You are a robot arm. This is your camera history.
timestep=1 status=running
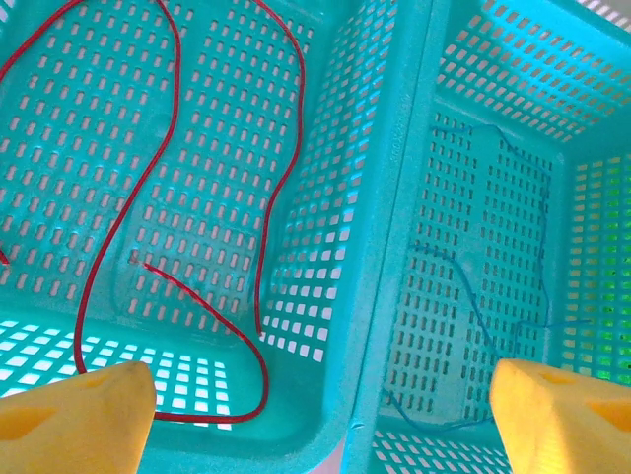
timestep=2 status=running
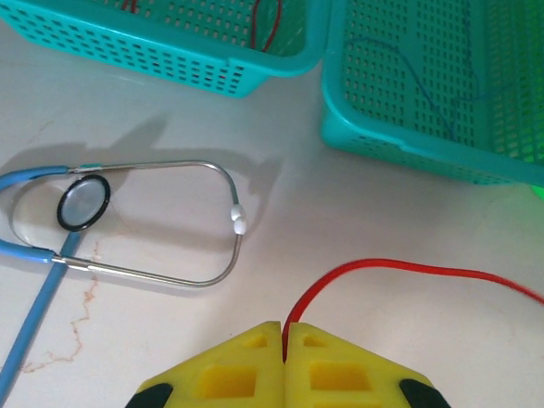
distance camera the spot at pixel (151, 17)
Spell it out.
Thirteen inches
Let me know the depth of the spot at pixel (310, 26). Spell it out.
Ten inches
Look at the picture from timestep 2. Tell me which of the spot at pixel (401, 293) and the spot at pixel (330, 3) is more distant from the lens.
The spot at pixel (401, 293)
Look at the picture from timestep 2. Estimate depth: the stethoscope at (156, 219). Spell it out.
Twelve inches
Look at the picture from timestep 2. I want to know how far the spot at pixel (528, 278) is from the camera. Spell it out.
Fifteen inches
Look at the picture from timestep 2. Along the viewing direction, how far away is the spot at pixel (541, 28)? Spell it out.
Fifteen inches
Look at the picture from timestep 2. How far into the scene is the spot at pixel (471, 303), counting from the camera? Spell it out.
Fourteen inches
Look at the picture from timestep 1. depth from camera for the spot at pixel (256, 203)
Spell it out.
Eleven inches
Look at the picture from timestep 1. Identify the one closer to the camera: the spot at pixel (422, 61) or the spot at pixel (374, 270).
The spot at pixel (374, 270)
